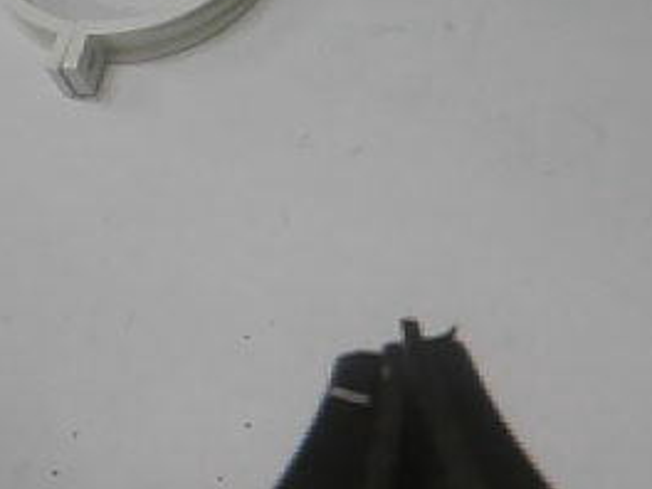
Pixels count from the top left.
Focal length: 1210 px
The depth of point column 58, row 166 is 44.2 cm.
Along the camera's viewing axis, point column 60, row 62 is 43.7 cm out.
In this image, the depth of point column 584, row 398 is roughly 38.3 cm.
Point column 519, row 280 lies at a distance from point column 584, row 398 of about 4.4 cm.
